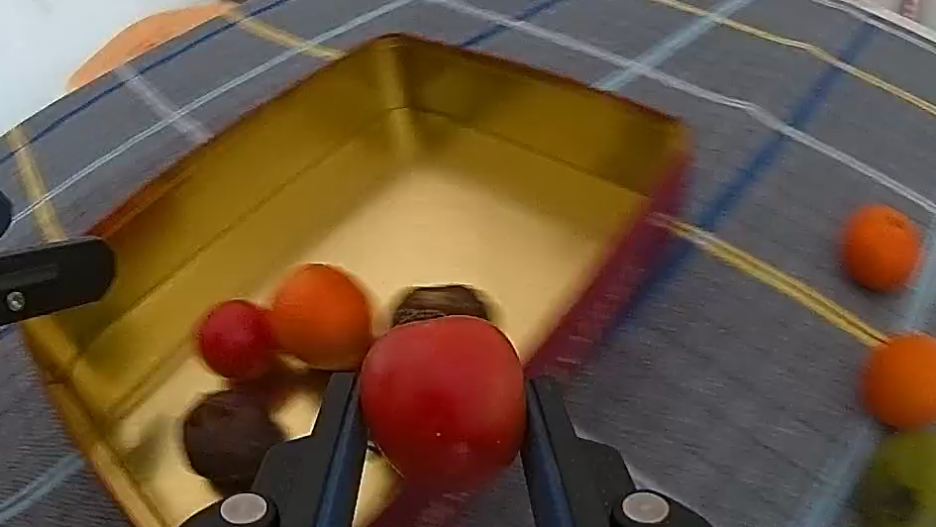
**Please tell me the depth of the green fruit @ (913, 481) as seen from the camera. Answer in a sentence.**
The green fruit @ (913, 481) lies at roughly 127 mm from the camera.

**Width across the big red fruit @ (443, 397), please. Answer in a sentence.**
The width across the big red fruit @ (443, 397) works out to 29 mm.

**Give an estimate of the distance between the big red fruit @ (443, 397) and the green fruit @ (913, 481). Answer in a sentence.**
Measured in 3D, the distance from the big red fruit @ (443, 397) to the green fruit @ (913, 481) is 149 mm.

